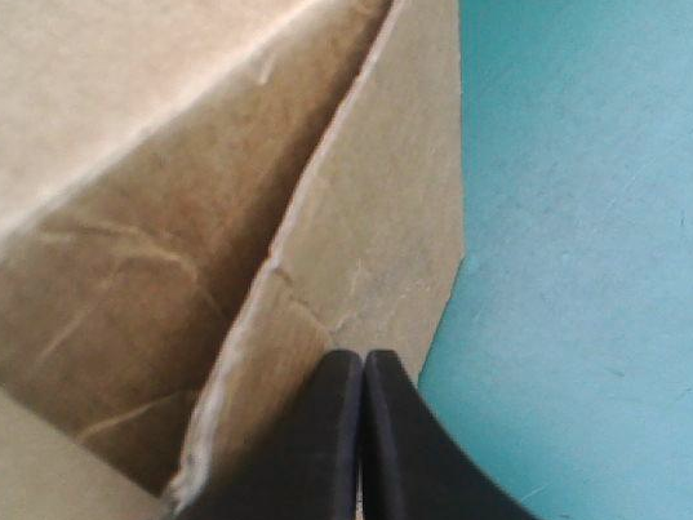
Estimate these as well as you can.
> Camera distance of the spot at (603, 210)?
26.3cm
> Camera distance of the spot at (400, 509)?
7.2cm
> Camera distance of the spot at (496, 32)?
28.7cm
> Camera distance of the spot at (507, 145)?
27.7cm
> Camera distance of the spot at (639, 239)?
25.7cm
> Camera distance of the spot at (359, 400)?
10.1cm
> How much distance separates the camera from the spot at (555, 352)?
25.5cm
